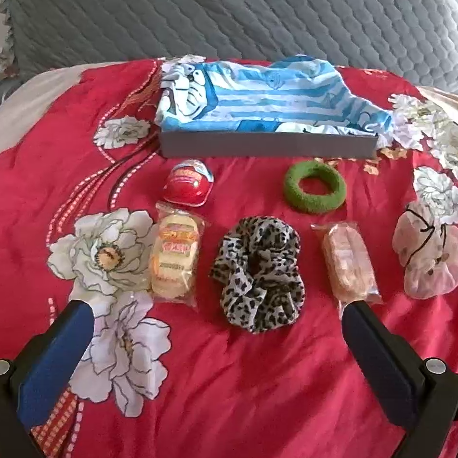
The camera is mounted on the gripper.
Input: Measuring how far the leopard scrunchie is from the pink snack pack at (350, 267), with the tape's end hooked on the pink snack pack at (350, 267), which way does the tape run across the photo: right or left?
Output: left
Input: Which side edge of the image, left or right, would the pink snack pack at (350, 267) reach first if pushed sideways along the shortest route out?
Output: right
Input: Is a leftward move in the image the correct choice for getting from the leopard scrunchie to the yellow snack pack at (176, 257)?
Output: yes
